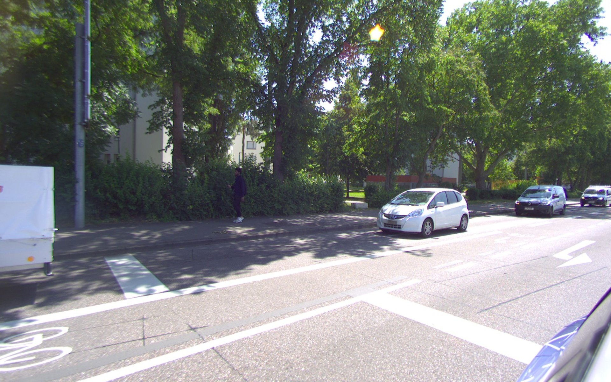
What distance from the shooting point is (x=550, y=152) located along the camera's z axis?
138 feet

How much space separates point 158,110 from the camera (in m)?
12.3

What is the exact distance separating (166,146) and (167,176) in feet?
3.87

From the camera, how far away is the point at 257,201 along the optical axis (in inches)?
505

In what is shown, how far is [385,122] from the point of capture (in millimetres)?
19939

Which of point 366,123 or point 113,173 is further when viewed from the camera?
point 366,123

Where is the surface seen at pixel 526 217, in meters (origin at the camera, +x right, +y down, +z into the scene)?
(11.58, 1.52, 16.28)

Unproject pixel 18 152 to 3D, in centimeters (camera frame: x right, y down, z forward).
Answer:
(-812, -97, 907)

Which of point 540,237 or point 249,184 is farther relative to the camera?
point 249,184

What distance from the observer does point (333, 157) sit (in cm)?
3550

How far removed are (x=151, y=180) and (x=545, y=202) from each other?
19818 mm

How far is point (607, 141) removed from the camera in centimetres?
4160

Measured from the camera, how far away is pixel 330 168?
107 ft

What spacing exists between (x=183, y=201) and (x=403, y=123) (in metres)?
15.0

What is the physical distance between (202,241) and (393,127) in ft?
50.8

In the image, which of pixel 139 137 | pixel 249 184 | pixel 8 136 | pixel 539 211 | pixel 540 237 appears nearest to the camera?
pixel 8 136

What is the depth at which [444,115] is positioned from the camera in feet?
71.9

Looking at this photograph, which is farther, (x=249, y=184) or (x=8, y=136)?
(x=249, y=184)

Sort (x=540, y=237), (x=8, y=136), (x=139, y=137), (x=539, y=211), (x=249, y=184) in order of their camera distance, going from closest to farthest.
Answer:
(x=8, y=136), (x=540, y=237), (x=249, y=184), (x=539, y=211), (x=139, y=137)

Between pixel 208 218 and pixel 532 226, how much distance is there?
12713 millimetres

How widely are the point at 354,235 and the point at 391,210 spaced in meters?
1.54

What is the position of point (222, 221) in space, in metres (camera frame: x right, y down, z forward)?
(-2.76, 1.13, 10.99)

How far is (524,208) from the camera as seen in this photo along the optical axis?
18244mm
